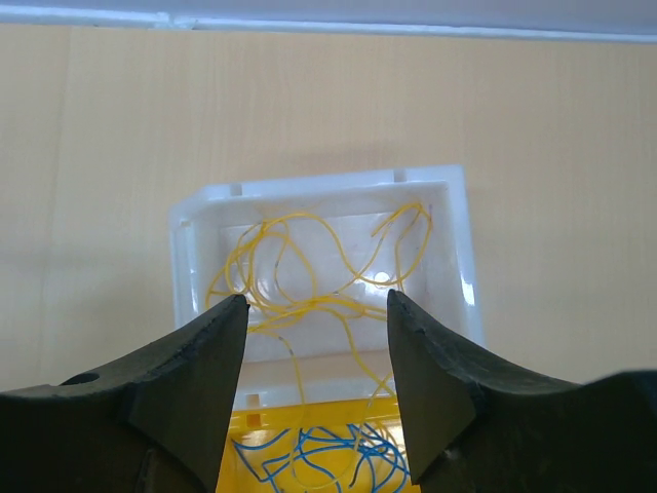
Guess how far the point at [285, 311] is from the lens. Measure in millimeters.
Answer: 290 mm
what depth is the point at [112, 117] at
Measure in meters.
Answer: 0.302 m
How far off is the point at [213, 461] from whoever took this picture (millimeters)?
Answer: 105 mm
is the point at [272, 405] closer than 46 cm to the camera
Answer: Yes
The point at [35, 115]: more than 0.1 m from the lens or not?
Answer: Yes
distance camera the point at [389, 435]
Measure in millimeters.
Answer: 277 mm
